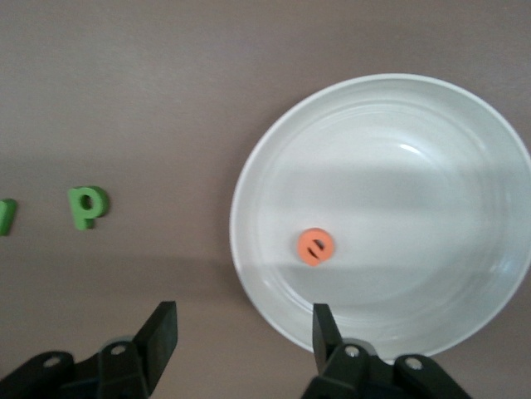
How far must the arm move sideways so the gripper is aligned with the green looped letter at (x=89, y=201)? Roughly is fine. left: 0.12 meters
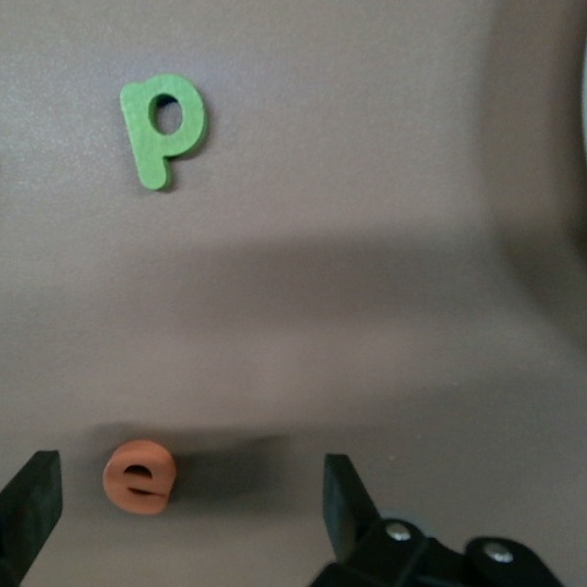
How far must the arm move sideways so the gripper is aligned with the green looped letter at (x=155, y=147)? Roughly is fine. left: 0.01 meters
